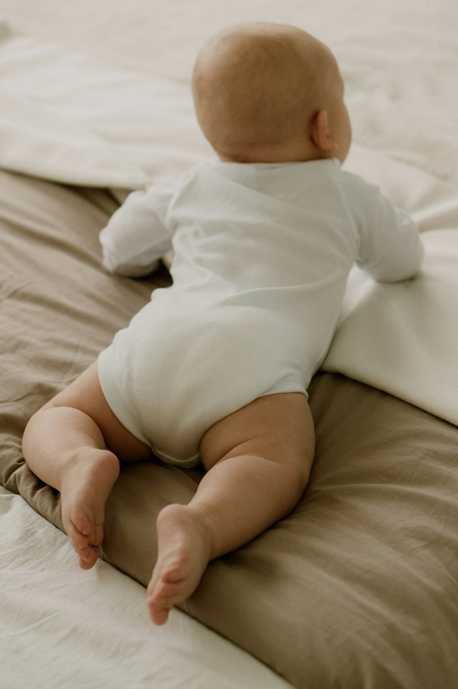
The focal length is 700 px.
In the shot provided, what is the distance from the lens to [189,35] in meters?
1.80

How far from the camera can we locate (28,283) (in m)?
1.15

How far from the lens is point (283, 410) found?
85 cm

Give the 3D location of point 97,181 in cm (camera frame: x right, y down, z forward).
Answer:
(-25, -31, 133)

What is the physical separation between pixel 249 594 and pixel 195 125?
103 cm

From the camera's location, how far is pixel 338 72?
1.01 metres

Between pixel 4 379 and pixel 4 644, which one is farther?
pixel 4 379

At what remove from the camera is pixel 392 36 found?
1709 millimetres

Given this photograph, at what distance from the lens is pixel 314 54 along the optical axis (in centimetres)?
96

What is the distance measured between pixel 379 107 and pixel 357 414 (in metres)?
0.81

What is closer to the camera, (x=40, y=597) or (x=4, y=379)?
(x=40, y=597)

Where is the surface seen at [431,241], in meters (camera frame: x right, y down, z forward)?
(0.35, -0.18, 1.18)

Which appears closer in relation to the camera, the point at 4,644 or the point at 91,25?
the point at 4,644

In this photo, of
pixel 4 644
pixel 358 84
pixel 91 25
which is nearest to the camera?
pixel 4 644

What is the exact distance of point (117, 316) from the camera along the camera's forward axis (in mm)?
1130

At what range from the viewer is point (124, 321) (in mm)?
1120

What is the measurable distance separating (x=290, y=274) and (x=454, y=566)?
0.42 meters

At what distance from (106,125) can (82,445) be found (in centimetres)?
90

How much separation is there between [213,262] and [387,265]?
0.93ft

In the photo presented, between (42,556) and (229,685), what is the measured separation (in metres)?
0.26

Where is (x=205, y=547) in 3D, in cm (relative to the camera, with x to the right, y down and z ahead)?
(-2, 20, 69)

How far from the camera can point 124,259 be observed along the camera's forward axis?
3.81ft

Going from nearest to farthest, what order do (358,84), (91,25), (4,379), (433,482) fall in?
(433,482) < (4,379) < (358,84) < (91,25)
